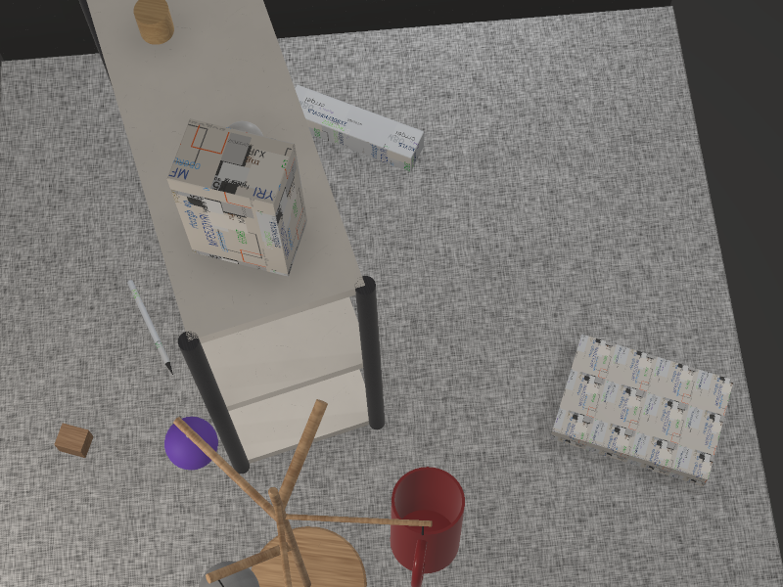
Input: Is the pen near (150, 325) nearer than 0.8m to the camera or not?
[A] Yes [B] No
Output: [B]
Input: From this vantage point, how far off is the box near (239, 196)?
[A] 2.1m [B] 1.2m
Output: [B]
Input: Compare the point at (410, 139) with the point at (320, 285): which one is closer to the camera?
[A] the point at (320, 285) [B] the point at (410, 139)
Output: [A]
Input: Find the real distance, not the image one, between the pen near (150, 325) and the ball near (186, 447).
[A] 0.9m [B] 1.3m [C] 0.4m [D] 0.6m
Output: [C]
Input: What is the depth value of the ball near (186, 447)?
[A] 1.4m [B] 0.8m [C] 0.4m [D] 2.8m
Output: [A]
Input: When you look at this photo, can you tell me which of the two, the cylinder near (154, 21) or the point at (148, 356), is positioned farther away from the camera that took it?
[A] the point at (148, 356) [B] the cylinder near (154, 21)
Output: [A]
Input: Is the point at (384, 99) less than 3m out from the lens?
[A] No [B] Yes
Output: [B]
